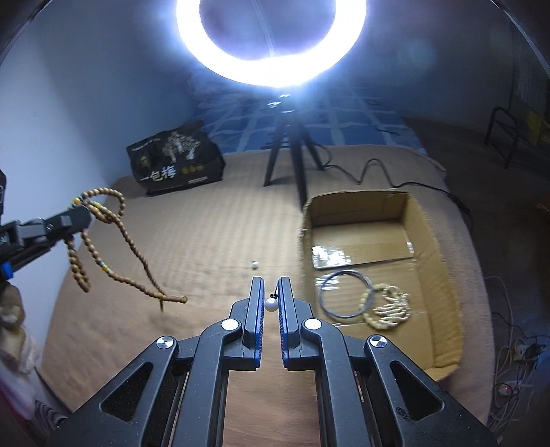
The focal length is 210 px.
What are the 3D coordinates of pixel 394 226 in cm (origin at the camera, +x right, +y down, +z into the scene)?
(19.8, -0.3, 29.8)

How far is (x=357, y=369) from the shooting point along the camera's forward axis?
0.062 m

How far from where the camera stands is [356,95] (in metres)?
0.777

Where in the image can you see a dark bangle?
(323, 299)

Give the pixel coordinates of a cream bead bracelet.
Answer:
(392, 306)

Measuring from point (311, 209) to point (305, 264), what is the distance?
9.3 centimetres

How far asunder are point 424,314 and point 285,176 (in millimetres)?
364

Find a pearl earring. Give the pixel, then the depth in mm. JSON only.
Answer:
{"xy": [271, 303], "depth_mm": 116}

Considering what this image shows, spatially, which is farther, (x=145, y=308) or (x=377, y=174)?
(x=377, y=174)

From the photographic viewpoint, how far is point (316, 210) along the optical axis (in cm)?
30.9

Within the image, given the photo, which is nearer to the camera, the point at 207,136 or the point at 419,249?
the point at 419,249

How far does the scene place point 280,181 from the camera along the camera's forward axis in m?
0.434

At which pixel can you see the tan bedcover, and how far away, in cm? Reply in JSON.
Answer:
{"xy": [206, 234], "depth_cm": 37.9}

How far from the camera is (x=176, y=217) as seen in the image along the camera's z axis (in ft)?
1.409

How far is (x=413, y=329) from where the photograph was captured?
0.197m

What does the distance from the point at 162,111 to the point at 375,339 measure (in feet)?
3.552

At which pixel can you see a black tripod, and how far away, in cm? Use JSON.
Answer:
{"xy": [292, 155], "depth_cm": 32.6}

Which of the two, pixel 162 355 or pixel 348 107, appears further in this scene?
pixel 348 107

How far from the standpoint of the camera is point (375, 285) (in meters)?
0.247

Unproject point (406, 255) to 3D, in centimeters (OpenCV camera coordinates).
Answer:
(19.9, 4.0, 26.2)

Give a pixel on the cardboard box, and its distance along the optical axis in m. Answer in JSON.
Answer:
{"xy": [443, 275], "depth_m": 0.186}

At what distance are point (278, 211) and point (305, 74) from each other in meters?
0.235

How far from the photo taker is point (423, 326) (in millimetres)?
195
